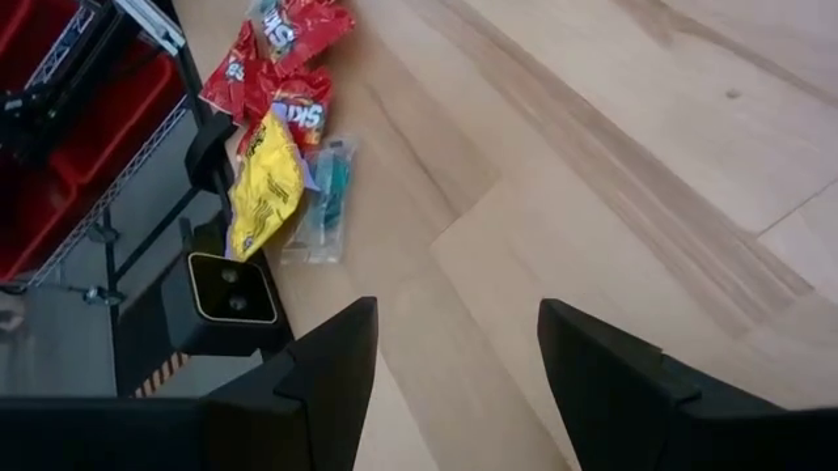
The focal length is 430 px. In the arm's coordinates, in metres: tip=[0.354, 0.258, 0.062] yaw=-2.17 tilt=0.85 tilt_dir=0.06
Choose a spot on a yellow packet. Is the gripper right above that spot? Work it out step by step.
Yellow packet: pixel (266, 191)
Spot straight below the gripper: (545, 326)
Offset right in the picture ~ -0.140 m
Offset up in the picture ~ 0.076 m
Picture right, in the arm's axes = (cos(yaw), sin(yaw)) = (cos(-2.17), sin(-2.17)) = (-0.564, -0.826)
Picture up, in the arm's axes = (-sin(yaw), cos(yaw)) = (0.826, -0.564)
Move = offset right * picture right + offset up * picture up = -0.140 * (-0.564, -0.826) + 0.076 * (0.826, -0.564) = (0.142, 0.073) m
Target = tip + move = (0.354, 0.258) + (0.142, 0.073) = (0.496, 0.331) m
Distance to move = sqrt(0.142**2 + 0.073**2) = 0.160 m
Lined up (within 0.02 m)? 0.160 >= 0.02, so no
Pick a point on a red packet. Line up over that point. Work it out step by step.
Red packet: pixel (223, 92)
Spot straight below the gripper: (545, 326)
Offset right in the picture ~ -0.226 m
Offset up in the picture ~ 0.180 m
Picture right, in the arm's axes = (cos(yaw), sin(yaw)) = (cos(-2.17), sin(-2.17)) = (-0.564, -0.826)
Picture up, in the arm's axes = (-sin(yaw), cos(yaw)) = (0.826, -0.564)
Move = offset right * picture right + offset up * picture up = -0.226 * (-0.564, -0.826) + 0.180 * (0.826, -0.564) = (0.276, 0.085) m
Target = tip + move = (0.354, 0.258) + (0.276, 0.085) = (0.630, 0.343) m
Distance to move = sqrt(0.276**2 + 0.085**2) = 0.289 m
Already lined up (within 0.02 m)? 0.289 >= 0.02, so no
